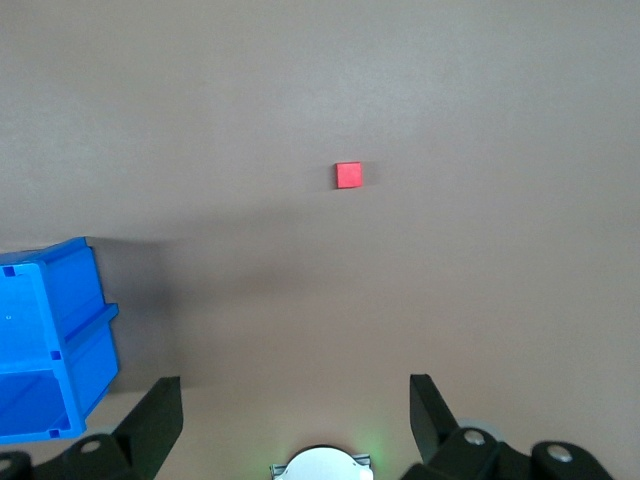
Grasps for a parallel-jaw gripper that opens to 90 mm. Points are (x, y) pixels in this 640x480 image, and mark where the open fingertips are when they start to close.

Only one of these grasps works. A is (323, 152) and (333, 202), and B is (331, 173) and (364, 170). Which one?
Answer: B

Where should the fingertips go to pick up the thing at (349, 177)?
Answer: [[330, 174], [366, 173]]

